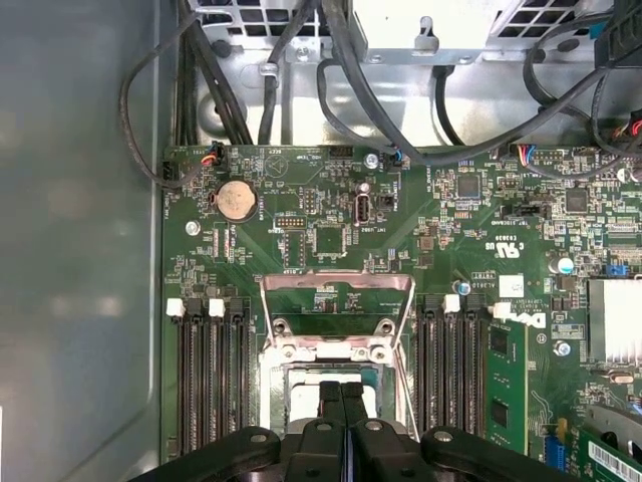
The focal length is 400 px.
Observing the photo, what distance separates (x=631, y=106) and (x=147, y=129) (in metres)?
0.259

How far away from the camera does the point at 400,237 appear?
210 mm

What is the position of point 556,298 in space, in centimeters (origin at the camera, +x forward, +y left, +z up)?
(20.8, -12.5, -2.8)

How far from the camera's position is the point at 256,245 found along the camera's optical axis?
0.689 feet

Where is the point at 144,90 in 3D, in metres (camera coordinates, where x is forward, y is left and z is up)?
(0.193, 0.085, 0.076)

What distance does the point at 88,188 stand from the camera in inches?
5.79

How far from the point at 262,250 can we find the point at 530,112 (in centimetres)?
17.0

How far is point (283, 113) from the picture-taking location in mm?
228

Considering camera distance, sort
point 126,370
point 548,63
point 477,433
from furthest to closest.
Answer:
point 548,63, point 477,433, point 126,370

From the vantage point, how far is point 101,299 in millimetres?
156

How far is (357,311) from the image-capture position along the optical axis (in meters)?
0.209

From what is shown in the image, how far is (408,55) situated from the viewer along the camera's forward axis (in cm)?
13.6

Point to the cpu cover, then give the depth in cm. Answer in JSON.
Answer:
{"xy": [337, 277], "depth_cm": 20.3}

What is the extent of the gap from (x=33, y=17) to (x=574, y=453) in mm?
275

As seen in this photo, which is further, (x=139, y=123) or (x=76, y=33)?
(x=139, y=123)

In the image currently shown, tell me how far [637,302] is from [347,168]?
161 millimetres

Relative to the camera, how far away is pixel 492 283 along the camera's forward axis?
0.209m

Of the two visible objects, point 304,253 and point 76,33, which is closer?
point 76,33
